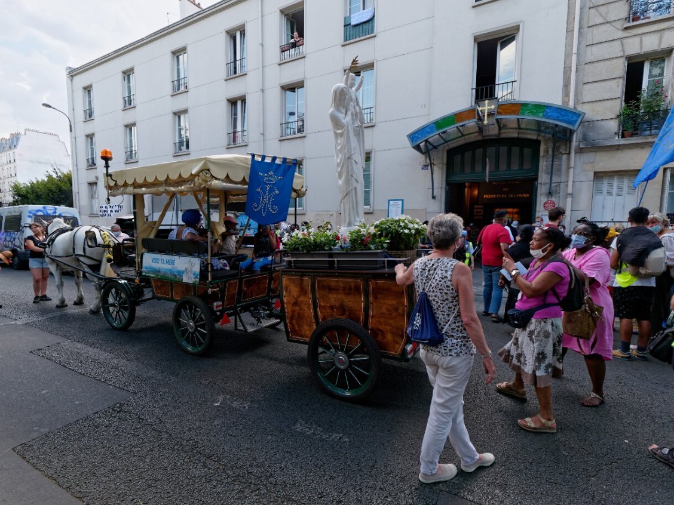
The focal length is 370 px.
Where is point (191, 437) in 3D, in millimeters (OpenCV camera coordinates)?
(-1243, 1581, 3140)

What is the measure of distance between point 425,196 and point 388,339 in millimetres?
9672

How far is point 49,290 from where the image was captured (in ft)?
30.9

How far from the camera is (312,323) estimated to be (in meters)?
3.89

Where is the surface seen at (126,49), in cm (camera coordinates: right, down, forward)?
(-1116, -1076, 1984)

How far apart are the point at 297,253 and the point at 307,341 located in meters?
0.94

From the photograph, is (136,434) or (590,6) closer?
(136,434)

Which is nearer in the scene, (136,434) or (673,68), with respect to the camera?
(136,434)

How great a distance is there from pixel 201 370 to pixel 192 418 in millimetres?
1147

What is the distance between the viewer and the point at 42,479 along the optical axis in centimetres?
264

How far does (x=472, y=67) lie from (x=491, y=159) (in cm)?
284

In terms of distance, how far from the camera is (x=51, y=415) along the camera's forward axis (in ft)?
11.5

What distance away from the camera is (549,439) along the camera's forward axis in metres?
3.08

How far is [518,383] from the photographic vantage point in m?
3.77

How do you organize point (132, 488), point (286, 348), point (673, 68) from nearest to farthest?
point (132, 488), point (286, 348), point (673, 68)

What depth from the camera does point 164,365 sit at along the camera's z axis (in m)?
4.69

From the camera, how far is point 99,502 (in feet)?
7.91

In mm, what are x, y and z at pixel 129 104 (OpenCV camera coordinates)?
(-11353, -8092, 20415)

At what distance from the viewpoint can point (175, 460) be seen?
2.83m

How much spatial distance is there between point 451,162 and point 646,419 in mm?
10173

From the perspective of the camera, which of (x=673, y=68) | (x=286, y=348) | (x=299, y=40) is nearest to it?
(x=286, y=348)

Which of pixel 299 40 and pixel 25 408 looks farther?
pixel 299 40

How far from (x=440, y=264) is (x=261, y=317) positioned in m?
3.45
